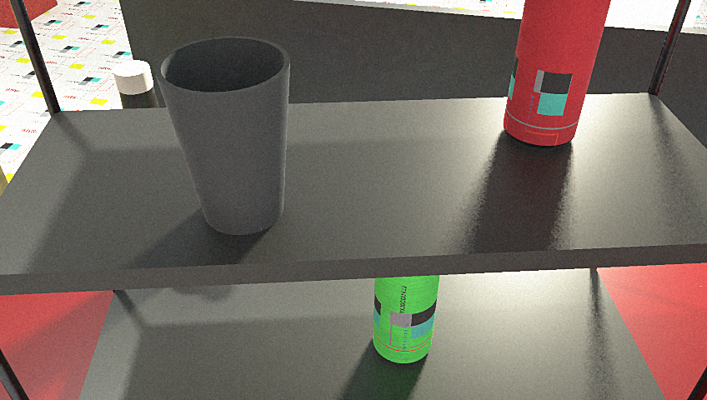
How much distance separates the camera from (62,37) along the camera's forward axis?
2.80 metres

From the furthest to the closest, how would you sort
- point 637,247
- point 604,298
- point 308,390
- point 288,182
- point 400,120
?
1. point 604,298
2. point 308,390
3. point 400,120
4. point 288,182
5. point 637,247

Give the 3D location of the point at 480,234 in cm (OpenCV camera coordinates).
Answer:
(7.7, 2.1, 36.5)

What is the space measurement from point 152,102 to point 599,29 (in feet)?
1.18

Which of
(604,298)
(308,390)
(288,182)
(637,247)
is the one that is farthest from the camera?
(604,298)

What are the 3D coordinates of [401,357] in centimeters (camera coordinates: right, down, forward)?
(4.2, 13.7, 52.2)

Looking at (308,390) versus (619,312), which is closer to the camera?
(308,390)

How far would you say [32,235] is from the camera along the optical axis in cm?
36.4

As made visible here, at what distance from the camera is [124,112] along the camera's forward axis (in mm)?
479

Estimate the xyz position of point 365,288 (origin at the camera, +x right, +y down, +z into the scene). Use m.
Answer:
(0.012, 0.089, 0.603)

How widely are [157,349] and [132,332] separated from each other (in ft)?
0.11

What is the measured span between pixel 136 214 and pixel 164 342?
8.36 inches

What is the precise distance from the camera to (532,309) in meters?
0.58

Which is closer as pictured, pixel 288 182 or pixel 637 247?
pixel 637 247

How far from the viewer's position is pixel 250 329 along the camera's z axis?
56.2cm

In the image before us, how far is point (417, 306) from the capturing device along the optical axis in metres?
0.48

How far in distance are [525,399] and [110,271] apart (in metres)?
0.35

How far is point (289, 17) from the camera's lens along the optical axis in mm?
893

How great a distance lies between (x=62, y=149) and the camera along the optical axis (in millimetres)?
437

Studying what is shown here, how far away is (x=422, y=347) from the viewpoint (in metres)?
0.52

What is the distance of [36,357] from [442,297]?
0.39 metres

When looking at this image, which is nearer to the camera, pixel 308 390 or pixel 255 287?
pixel 308 390

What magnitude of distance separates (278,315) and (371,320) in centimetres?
8.9
